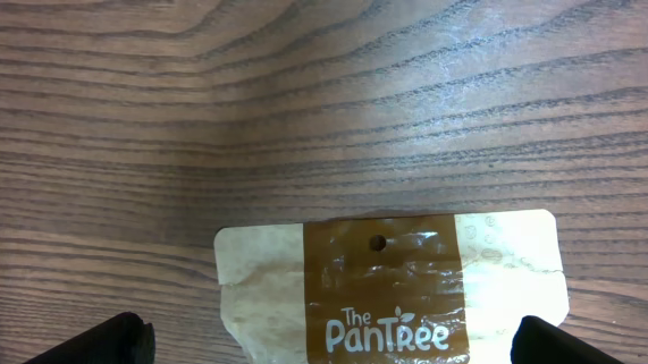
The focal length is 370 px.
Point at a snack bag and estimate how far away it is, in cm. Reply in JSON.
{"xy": [375, 306], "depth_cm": 16.0}
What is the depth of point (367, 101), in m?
0.157
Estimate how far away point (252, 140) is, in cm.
16.5
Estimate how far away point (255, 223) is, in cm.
17.7
